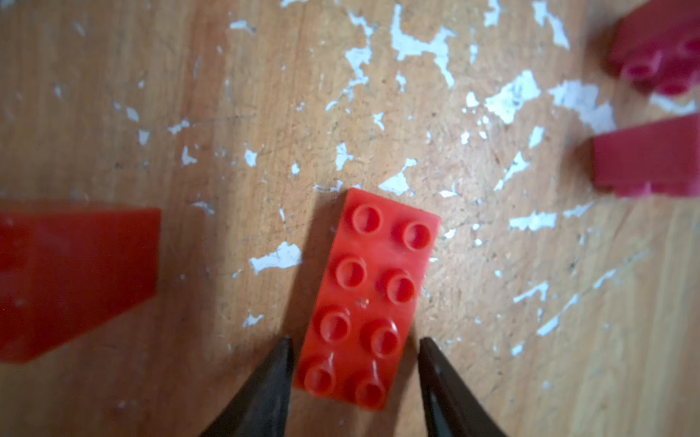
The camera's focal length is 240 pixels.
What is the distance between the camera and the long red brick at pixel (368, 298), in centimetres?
Maybe 8.4 cm.
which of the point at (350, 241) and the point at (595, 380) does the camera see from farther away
That's the point at (595, 380).
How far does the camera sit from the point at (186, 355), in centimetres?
Approximately 9.3 cm.
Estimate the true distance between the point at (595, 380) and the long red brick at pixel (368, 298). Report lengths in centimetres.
Looks like 10.8 cm.
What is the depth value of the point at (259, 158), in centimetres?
9.2 cm, roughly.
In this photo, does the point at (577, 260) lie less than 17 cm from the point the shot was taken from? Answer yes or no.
Yes.
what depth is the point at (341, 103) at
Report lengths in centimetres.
The point at (341, 103) sits about 9.3 cm away.
